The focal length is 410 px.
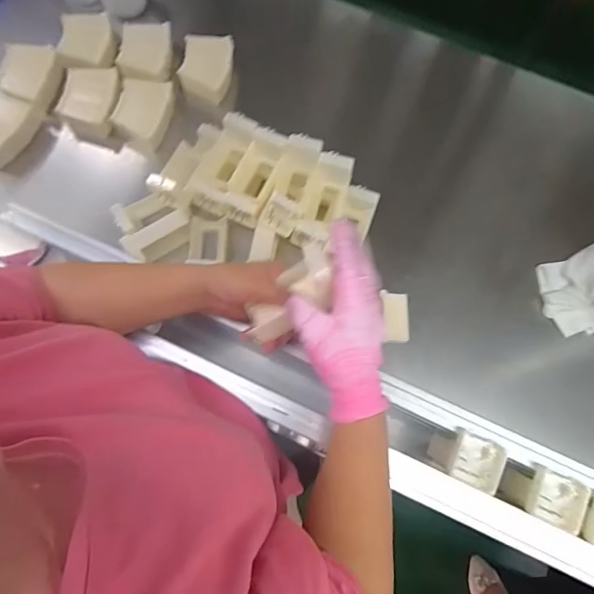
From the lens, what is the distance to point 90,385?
0.29 metres

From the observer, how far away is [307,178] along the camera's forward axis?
622mm

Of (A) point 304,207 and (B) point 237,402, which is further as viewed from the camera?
(A) point 304,207

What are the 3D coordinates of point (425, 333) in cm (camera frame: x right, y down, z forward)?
(35.5, 10.0, 110.4)

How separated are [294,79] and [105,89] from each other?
0.70m

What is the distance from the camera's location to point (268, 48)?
1.09 meters

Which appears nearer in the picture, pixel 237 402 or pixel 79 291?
pixel 79 291

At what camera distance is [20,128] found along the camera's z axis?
2.349 feet

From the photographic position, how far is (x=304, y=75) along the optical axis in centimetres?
122.6

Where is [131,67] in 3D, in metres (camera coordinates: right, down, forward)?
(-0.286, -0.400, 0.720)

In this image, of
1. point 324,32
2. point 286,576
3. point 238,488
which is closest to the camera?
point 286,576

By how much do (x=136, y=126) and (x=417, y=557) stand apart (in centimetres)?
139.6

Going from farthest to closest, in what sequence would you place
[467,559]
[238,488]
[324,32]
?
[467,559], [324,32], [238,488]

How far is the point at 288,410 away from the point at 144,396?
191 mm

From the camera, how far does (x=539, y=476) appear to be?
438 mm

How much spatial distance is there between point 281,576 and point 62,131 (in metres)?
0.75

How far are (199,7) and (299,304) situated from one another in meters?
0.98

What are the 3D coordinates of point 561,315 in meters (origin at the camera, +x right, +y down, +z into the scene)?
(0.415, 0.029, 0.619)

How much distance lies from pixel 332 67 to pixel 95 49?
726mm

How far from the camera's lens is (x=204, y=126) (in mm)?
667

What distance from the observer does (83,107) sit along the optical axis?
69.2 cm

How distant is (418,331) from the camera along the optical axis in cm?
112.1

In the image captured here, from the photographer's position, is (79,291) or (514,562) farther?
(514,562)
